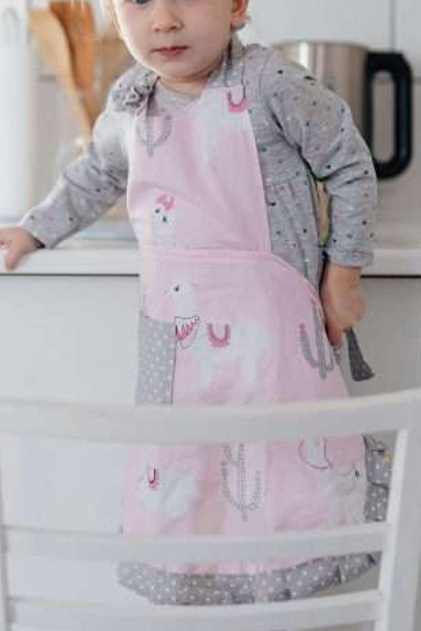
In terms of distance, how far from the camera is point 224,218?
1.36 m

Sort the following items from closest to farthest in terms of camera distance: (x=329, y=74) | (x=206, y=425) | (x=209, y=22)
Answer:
(x=206, y=425), (x=209, y=22), (x=329, y=74)

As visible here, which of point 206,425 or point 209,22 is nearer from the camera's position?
point 206,425

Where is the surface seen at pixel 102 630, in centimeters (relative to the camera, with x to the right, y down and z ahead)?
(-8, 22, 104)

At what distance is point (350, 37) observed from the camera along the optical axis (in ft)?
6.37

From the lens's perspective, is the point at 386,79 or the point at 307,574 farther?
the point at 386,79

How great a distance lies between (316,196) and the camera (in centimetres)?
141

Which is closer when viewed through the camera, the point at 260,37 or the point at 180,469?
the point at 180,469

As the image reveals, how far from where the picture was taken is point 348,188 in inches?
53.6

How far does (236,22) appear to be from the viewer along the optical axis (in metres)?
1.37

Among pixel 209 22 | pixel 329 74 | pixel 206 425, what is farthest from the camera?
pixel 329 74

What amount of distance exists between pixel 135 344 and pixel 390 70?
62 cm

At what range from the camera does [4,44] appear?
174 cm

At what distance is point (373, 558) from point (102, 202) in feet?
1.50

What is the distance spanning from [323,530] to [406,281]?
1.76 ft

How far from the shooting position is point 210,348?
1.36 meters

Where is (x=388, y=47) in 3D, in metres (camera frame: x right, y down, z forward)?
(0.25, -0.37, 1.94)

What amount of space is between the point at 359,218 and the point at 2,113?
561 millimetres

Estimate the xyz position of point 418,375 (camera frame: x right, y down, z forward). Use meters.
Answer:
(0.22, 0.06, 1.53)

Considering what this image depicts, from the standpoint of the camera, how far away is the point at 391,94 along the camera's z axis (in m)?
1.94

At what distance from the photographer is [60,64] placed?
1.79m

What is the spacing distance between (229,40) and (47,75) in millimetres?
572

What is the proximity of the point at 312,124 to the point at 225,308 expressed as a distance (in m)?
0.20
